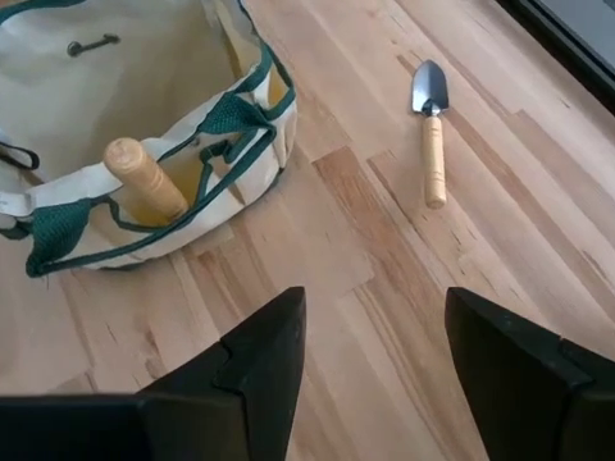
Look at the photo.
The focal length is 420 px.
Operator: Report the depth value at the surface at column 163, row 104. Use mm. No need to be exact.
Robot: Around 347 mm.
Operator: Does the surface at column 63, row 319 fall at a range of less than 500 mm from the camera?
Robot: yes
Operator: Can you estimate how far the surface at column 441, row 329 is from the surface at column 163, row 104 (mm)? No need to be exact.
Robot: approx 286 mm
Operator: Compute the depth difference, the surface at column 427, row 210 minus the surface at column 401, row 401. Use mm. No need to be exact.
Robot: About 56 mm further away.
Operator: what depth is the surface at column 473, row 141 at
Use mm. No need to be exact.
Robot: Its depth is about 372 mm.
